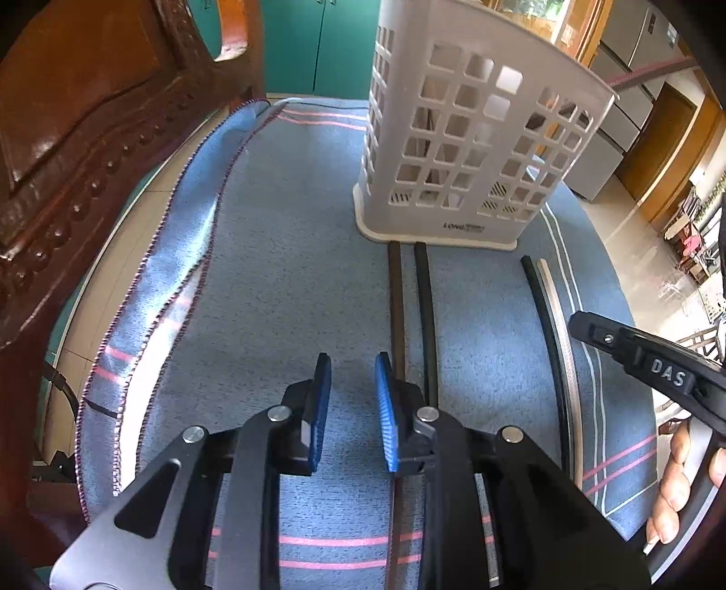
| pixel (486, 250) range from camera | 19.7 cm. |
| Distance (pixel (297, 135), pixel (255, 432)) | 24.5 cm. |
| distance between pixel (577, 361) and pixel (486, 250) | 11.5 cm. |
